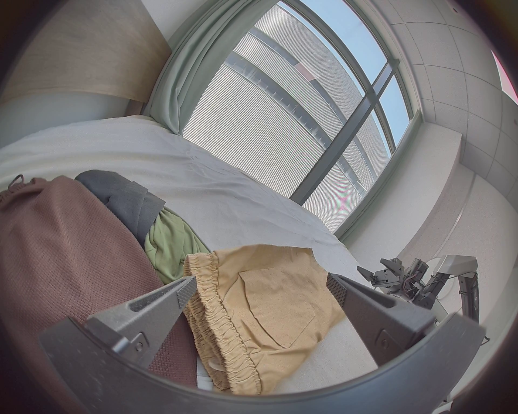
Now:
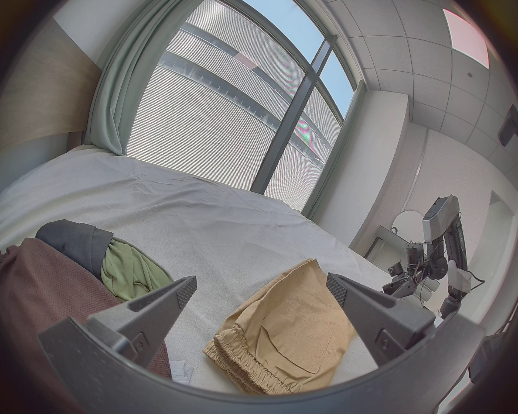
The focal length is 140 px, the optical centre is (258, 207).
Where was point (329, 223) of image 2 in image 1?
[359, 250]
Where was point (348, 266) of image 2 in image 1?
hidden
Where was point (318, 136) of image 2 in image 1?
[364, 160]
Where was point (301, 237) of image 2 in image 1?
[334, 258]
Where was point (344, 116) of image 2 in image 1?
[397, 145]
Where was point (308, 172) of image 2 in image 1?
[349, 196]
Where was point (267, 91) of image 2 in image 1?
[324, 106]
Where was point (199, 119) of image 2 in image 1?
[256, 120]
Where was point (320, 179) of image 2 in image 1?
[359, 204]
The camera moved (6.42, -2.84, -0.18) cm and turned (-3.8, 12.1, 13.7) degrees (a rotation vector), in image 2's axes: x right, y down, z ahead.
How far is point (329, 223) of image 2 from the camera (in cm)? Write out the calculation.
Match in image 1: (359, 250)
Lens distortion: too large to triangulate
Depth ≈ 201.1 cm
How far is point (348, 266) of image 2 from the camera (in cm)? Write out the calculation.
Match in image 1: hidden, so can't triangulate
Depth ≈ 63.3 cm
